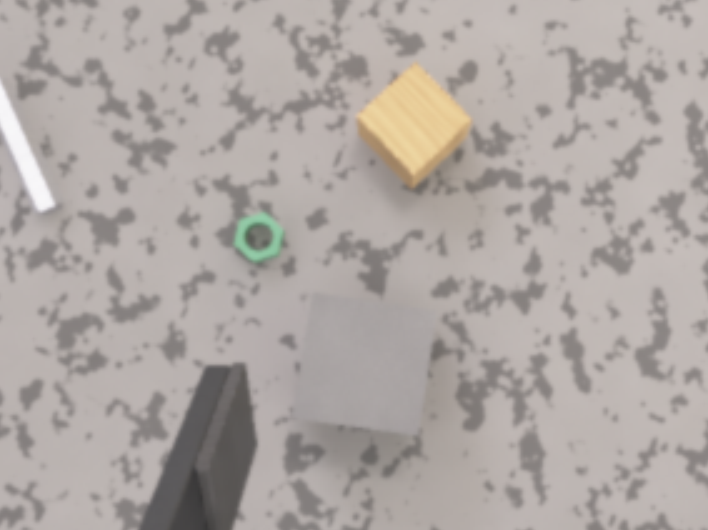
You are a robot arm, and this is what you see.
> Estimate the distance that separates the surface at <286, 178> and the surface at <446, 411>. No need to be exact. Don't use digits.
nine centimetres
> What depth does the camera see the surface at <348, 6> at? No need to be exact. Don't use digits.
thirty-two centimetres
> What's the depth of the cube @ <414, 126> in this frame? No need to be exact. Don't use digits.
twenty-nine centimetres
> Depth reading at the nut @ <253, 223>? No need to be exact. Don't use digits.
thirty-one centimetres
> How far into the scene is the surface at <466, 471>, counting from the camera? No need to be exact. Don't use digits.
thirty centimetres
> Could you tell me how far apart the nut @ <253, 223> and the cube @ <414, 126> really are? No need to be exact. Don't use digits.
six centimetres
